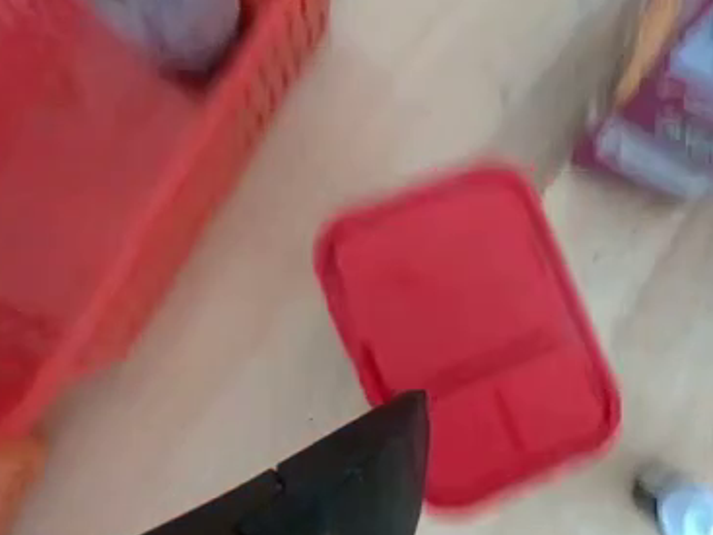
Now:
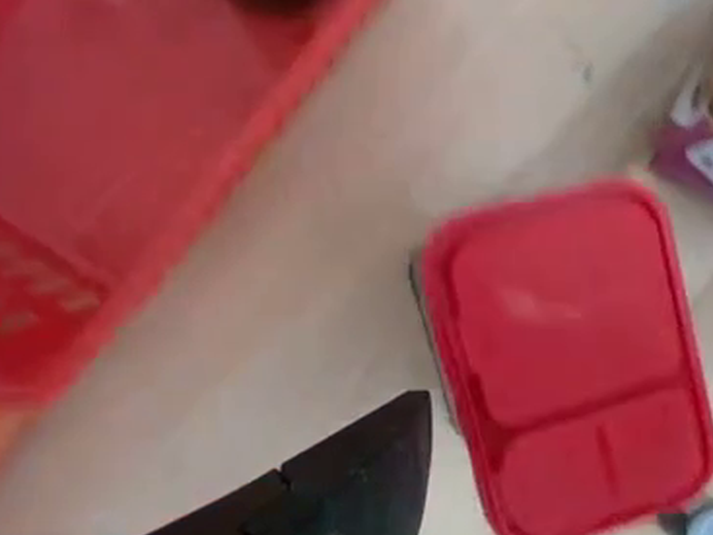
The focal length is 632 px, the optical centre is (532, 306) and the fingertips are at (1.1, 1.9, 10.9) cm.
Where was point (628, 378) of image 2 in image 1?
[511, 333]
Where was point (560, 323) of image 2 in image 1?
[440, 291]
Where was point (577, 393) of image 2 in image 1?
[464, 351]
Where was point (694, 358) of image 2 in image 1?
[582, 311]
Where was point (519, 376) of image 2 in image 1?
[410, 342]
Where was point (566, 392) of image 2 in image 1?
[457, 354]
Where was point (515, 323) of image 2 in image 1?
[400, 296]
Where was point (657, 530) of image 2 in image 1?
[629, 509]
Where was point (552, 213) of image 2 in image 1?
[423, 200]
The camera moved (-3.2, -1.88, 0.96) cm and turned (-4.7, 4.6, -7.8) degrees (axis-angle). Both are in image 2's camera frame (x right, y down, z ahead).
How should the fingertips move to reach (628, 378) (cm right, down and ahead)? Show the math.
Match in image 1: (511, 333)
Lens distortion: small
With the camera's turn undone = (511, 333) rotated by (4.7, -4.6, 7.8) degrees = (460, 275)
Disparity in x = 460 - 628 = -168 px
Pixels from centre = 460 - 532 = -72 px
Depth = (focal length × move right - pixels from centre × move ahead) / disparity = (632 × (-3.2) - (-72) × 0.96) / (-168) = (-2022.4 - (-69.12)) / (-168) = -1953.28 / (-168) = 11.6 cm
Right of the camera = (x - centre x) × depth / focal length = (628 - 532) × 11.6 / 632 = 1.8 cm
Down from the camera = (y - centre y) × depth / focal length = (378 - 306) × 11.6 / 632 = 1.3 cm
From the fingertips = (right, down, depth) - fingertips = (1.8, 1.3, 11.6) - (1.1, 1.9, 10.9) = (0.7, -0.6, 0.7) cm
Would the fingertips close on that exact spot? maybe
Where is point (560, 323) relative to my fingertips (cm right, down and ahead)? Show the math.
Match in image 1: (440, 291)
Lens distortion: small
With the camera's turn undone = (440, 291) rotated by (4.7, -4.6, 7.8) degrees = (393, 222)
Disparity in x = 393 - 560 = -167 px
Pixels from centre = 393 - 532 = -139 px
Depth = (focal length × move right - pixels from centre × move ahead) / disparity = (632 × (-3.2) - (-139) × 0.96) / (-167) = (-2022.4 - (-133.44)) / (-167) = -1888.96 / (-167) = 11.3 cm
Right of the camera = (x - centre x) × depth / focal length = (560 - 532) × 11.3 / 632 = 0.5 cm
Down from the camera = (y - centre y) × depth / focal length = (323 - 306) × 11.3 / 632 = 0.3 cm
From the fingertips = (right, down, depth) - fingertips = (0.5, 0.3, 11.3) - (1.1, 1.9, 10.9) = (-0.6, -1.6, 0.4) cm
Would the fingertips close on that exact spot? maybe
